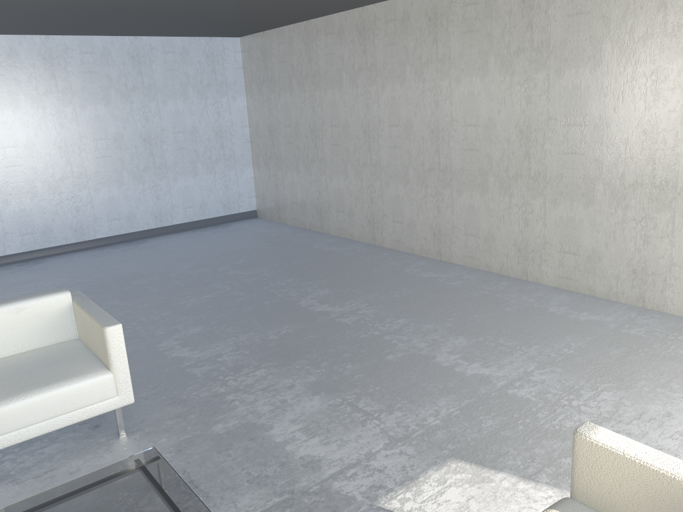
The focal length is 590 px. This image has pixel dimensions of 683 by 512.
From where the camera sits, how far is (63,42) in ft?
22.2

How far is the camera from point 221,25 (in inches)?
264

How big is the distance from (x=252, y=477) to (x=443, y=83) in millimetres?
3981

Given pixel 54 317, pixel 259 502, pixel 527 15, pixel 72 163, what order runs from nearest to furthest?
1. pixel 259 502
2. pixel 54 317
3. pixel 527 15
4. pixel 72 163

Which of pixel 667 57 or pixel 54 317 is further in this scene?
pixel 667 57

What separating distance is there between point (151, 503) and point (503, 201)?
3.86 m

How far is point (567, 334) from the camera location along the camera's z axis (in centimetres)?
394

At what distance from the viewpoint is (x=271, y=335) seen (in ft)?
13.9

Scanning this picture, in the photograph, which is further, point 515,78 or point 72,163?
point 72,163

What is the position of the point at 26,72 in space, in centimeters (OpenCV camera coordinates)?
(-351, -205, 659)

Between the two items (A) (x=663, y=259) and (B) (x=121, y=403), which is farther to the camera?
(A) (x=663, y=259)

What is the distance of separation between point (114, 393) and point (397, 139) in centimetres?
397

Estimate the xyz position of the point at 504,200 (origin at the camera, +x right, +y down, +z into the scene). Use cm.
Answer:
(141, -48, 512)

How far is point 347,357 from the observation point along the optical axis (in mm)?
3801

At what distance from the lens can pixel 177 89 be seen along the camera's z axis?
7.66m

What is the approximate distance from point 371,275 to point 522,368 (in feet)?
7.31

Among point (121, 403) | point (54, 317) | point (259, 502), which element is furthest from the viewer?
point (54, 317)

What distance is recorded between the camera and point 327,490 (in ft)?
8.28

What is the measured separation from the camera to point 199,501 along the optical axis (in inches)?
86.8

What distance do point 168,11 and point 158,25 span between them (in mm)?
960

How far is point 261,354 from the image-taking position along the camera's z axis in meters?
3.93

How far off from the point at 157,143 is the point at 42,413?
5.41 m

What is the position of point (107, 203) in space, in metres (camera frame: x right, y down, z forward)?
(-2.92, -0.65, 7.36)
